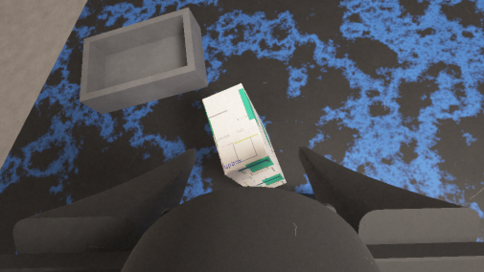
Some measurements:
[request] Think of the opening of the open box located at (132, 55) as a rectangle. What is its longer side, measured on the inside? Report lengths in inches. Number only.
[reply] 4.8
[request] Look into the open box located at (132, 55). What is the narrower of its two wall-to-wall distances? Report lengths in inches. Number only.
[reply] 2.8
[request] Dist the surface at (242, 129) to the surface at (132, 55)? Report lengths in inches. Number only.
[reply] 9.8
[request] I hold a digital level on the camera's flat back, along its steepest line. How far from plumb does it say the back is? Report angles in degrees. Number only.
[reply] 67
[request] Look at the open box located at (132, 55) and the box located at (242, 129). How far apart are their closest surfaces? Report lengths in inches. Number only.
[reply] 3.1
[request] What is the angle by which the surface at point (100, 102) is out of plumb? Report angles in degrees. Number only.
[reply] 1
